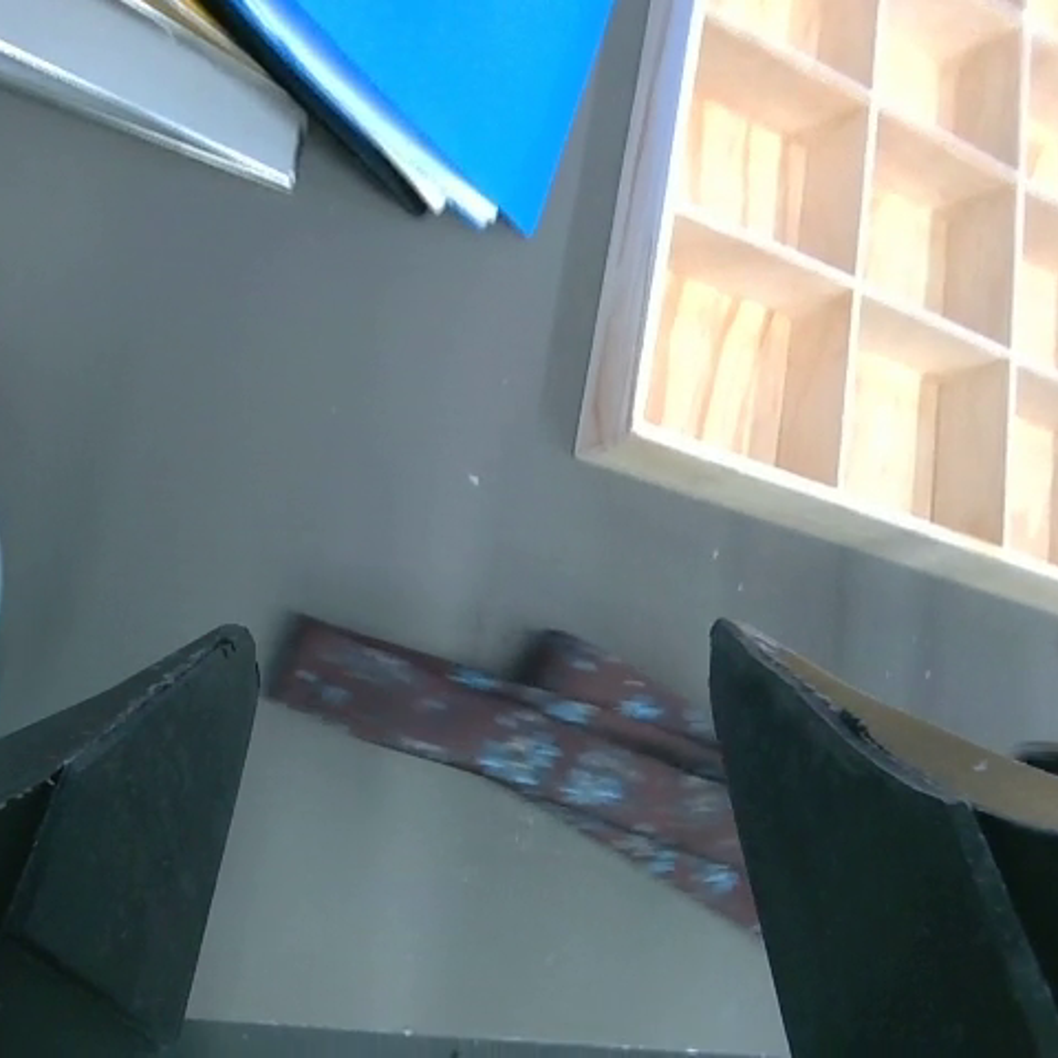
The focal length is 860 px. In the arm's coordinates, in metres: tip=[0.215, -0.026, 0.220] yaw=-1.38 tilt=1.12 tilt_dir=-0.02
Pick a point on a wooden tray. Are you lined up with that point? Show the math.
Wooden tray: pixel (882, 331)
Where the gripper would land if it went straight down: (282, 680)
Offset right in the picture ~ 0.301 m
Offset up in the picture ~ 0.182 m
Picture right, in the arm's axes = (cos(yaw), sin(yaw)) = (cos(-1.38), sin(-1.38)) = (0.190, -0.982)
Picture up, in the arm's axes = (-sin(yaw), cos(yaw)) = (0.982, 0.190)
Move = offset right * picture right + offset up * picture up = 0.301 * (0.190, -0.982) + 0.182 * (0.982, 0.190) = (0.236, -0.261) m
Goal = tip + move = (0.215, -0.026) + (0.236, -0.261) = (0.451, -0.287) m
Distance to move = sqrt(0.236**2 + (-0.261)**2) = 0.352 m
Lined up (within 0.02 m)? 0.352 >= 0.02, so no
